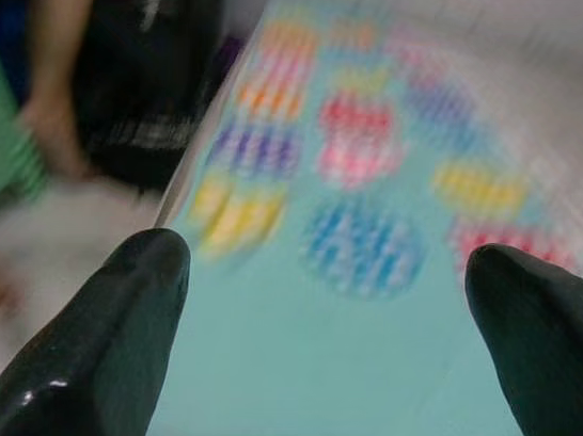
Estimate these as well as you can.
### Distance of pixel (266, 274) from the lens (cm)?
42.0

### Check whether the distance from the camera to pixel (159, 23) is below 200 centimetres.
Yes

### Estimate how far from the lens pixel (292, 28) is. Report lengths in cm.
106.9

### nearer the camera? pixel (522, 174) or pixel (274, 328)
pixel (274, 328)

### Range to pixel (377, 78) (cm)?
92.7

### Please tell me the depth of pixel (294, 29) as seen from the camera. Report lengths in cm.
106.6

